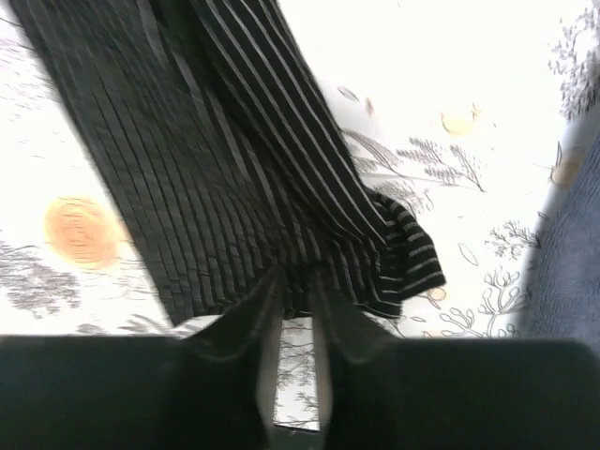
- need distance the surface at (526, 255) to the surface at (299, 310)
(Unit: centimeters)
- Approximately 10.1 cm
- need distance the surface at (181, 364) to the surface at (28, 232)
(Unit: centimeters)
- Approximately 19.5 cm
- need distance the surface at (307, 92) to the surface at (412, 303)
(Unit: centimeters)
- Approximately 10.5 cm
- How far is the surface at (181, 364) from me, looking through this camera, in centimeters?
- Approximately 3.6 cm
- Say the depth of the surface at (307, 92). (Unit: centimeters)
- Approximately 12.8 cm
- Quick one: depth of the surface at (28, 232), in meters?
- Approximately 0.184 m
